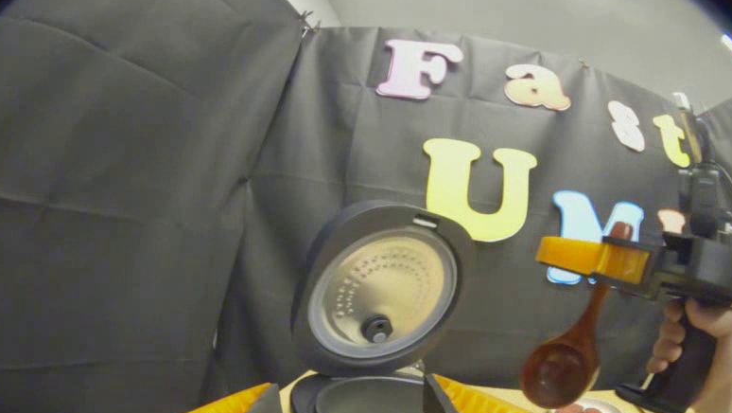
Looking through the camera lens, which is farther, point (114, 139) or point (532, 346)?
point (532, 346)

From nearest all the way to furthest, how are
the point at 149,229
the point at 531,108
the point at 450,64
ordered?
the point at 149,229
the point at 531,108
the point at 450,64

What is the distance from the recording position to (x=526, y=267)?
0.796 meters

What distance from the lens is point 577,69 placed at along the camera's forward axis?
0.885m

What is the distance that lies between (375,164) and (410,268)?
0.604 m

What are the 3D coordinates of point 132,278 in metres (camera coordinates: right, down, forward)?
(-0.519, 0.167, 0.508)

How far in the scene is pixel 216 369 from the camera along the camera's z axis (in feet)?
2.417

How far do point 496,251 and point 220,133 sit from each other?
2.953 ft

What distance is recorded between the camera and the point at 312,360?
34.2 centimetres

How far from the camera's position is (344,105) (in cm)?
103.2

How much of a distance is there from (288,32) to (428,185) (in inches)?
37.86

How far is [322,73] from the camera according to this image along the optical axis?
3.564 feet

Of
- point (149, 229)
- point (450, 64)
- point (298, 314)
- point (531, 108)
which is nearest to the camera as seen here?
point (298, 314)

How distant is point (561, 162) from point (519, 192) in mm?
218

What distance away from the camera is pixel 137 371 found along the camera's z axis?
1.472 feet

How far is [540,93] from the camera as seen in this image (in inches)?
36.58

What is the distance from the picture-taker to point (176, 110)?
2.072ft

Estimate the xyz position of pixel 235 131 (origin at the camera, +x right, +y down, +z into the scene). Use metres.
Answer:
(-0.396, -0.270, 0.842)

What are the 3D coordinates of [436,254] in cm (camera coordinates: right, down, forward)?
(9.7, 7.3, 40.0)

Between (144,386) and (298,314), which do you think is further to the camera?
(144,386)

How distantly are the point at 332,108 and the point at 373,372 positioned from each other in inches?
37.31

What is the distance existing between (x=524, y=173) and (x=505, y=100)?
336mm

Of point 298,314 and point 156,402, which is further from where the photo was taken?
point 156,402
